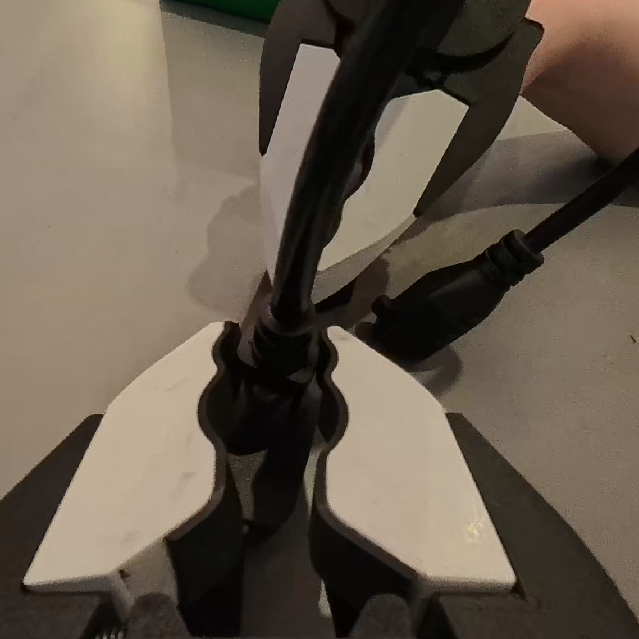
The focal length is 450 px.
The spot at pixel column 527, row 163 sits 13.2 in from the camera.
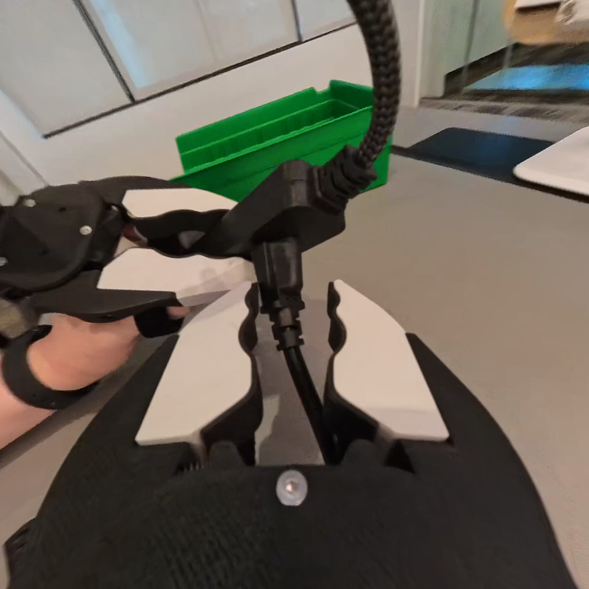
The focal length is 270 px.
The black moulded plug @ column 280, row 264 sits 5.1 in from the camera.
